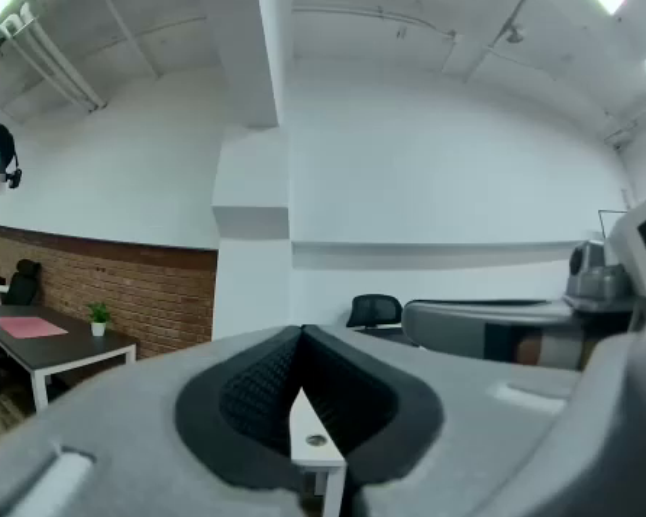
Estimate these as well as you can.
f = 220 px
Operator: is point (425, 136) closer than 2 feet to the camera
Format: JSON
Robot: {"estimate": false}
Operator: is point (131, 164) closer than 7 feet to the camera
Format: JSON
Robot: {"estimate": true}
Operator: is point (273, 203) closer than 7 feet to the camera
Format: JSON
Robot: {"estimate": true}
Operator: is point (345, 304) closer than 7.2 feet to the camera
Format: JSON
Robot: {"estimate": true}
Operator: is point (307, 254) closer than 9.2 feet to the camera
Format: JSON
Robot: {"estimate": true}
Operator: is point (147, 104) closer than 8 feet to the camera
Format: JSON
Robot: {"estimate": true}
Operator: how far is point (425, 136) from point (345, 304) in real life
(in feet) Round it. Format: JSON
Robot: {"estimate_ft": 4}
